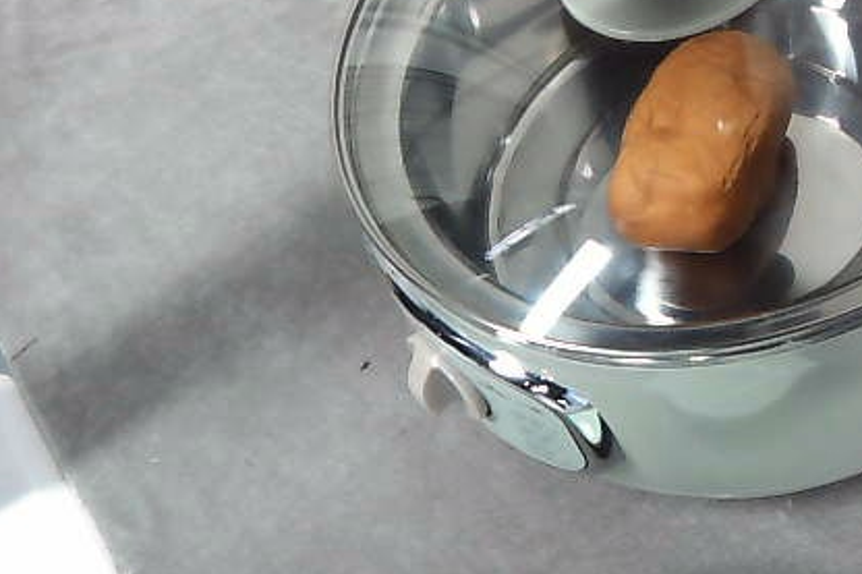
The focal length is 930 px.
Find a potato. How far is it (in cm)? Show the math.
Location: (693, 181)
Edges: (674, 247), (734, 32)
Apparent size = sqrt((734 - 674)^2 + (247 - 32)^2) = 223 px
Actual size: about 8.1 cm
Depth = focal length * actual size / apparent size = 930 * 8.1 / 223 = 33.8 cm
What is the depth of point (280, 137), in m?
0.53
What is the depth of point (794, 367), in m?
0.26
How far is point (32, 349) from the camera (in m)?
0.52
